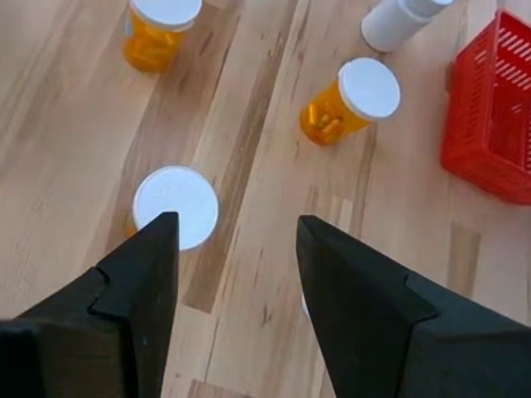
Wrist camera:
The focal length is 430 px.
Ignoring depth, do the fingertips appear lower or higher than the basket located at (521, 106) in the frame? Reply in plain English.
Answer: The fingertips are lower in the frame.
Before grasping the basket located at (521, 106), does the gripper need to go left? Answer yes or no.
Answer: no
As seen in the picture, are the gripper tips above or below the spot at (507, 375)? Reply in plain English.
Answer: In the picture, the gripper tips are above the spot at (507, 375).
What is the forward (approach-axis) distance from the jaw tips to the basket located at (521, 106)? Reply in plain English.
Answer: The forward distance from the fingertips along the approach axis to the basket located at (521, 106) is 32.0 centimetres.
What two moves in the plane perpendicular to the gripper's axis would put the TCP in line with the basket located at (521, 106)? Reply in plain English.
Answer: In the tool frame, pointing the fingers straight at the basket located at (521, 106) calls for a shift of 30.2 centimetres to the right and 3.6 centimetres down.
